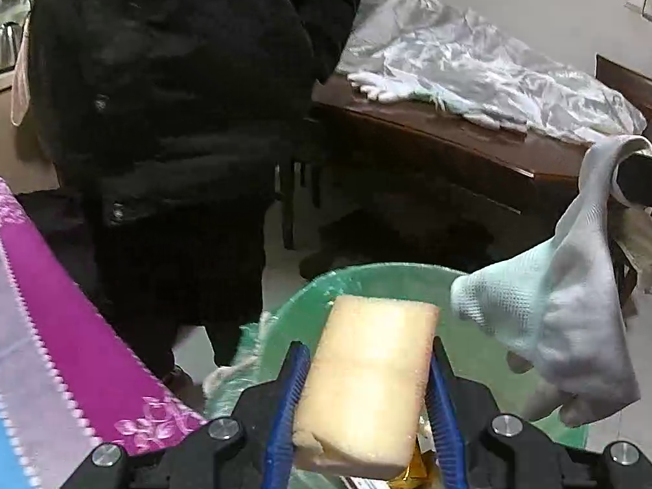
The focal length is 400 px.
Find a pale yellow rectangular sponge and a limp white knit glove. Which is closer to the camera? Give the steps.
Pale yellow rectangular sponge: pixel (363, 380), depth: about 10.0 cm
Limp white knit glove: pixel (558, 322), depth: about 15.8 cm
Comparison: 10.0 < 15.8
Answer: pale yellow rectangular sponge
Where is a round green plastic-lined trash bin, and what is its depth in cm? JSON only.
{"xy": [299, 303], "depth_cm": 30.4}
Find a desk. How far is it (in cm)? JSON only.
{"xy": [39, 361], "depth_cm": 20.8}
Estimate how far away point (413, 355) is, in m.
0.105
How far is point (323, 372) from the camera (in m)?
0.102
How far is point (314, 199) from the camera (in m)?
1.811
